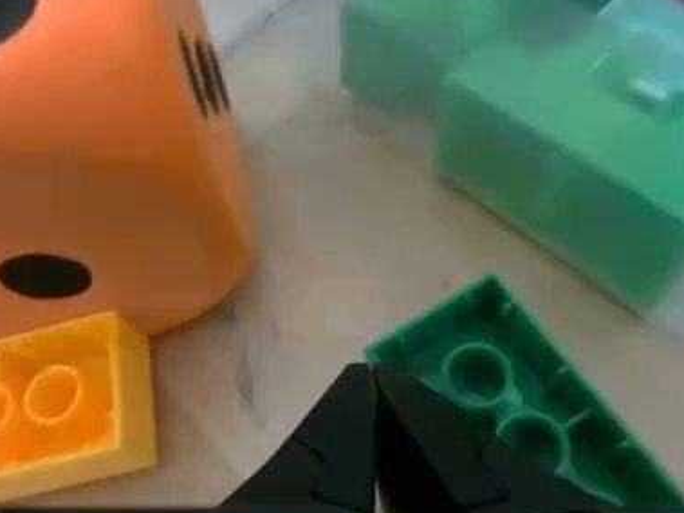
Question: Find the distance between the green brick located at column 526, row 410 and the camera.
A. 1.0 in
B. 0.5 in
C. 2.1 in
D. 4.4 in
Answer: D. 4.4 in

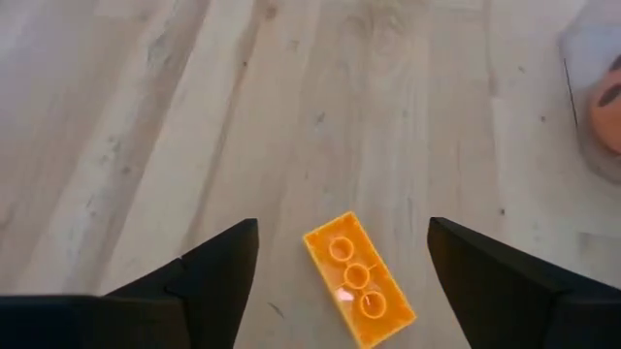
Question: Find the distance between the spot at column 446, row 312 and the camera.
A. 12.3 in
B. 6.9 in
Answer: B. 6.9 in

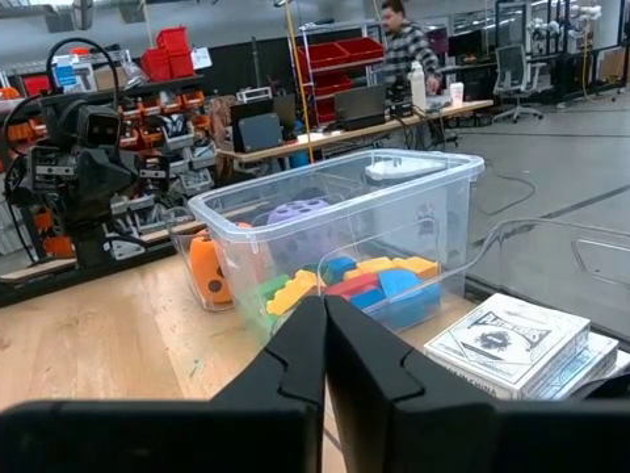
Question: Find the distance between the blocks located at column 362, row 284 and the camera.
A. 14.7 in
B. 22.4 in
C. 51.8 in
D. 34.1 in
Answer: A. 14.7 in

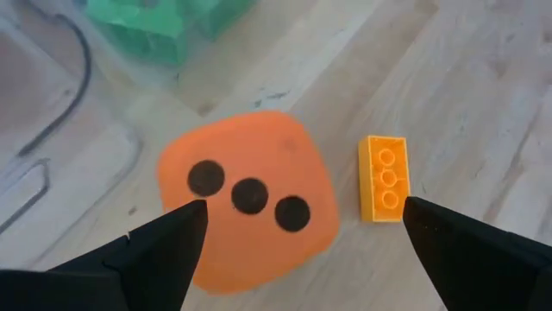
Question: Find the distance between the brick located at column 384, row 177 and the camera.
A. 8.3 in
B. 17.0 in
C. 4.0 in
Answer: A. 8.3 in

